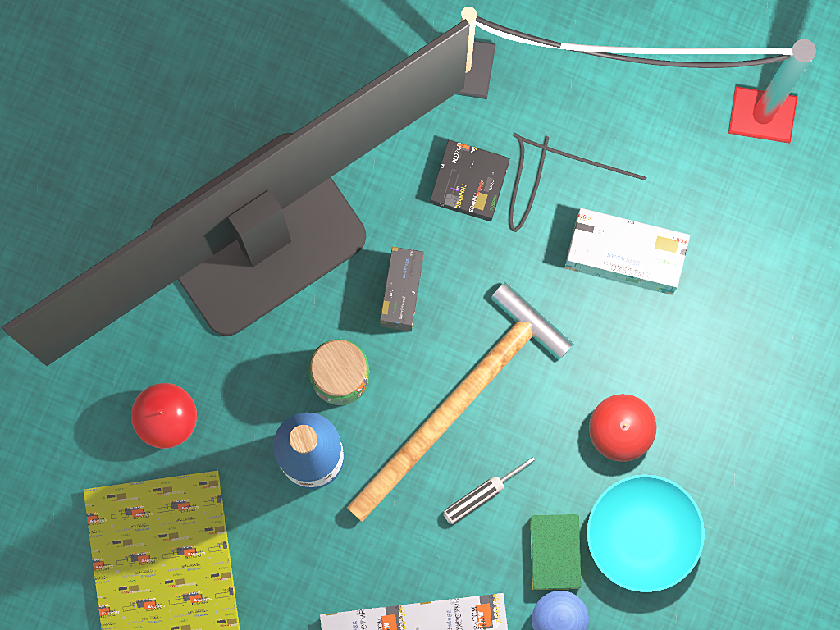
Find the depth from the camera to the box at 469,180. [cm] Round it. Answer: about 363 cm
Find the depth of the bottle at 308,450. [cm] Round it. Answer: about 332 cm
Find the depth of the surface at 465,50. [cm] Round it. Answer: about 335 cm
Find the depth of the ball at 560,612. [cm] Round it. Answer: about 354 cm
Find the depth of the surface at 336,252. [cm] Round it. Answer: about 364 cm
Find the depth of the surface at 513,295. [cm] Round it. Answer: about 362 cm
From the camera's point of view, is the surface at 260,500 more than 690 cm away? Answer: no
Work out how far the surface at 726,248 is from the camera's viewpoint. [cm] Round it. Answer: about 365 cm
